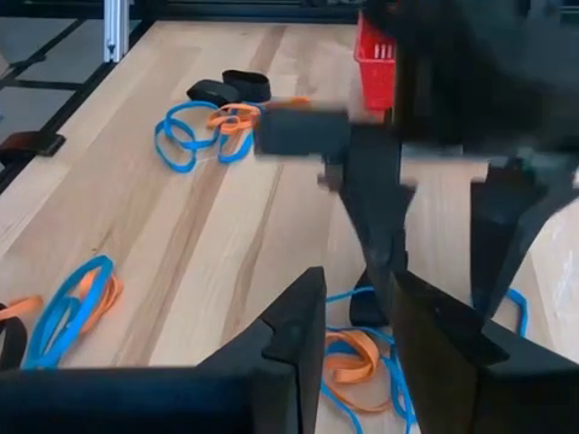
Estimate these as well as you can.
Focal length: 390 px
3D distance between the point at <121, 59> and the point at <150, 205> (inches) ... 10.2
straight-line distance the point at <222, 200> to the point at <70, 121> (inches) ... 8.1
measured depth of the point at <222, 200> (inches) ... 12.4
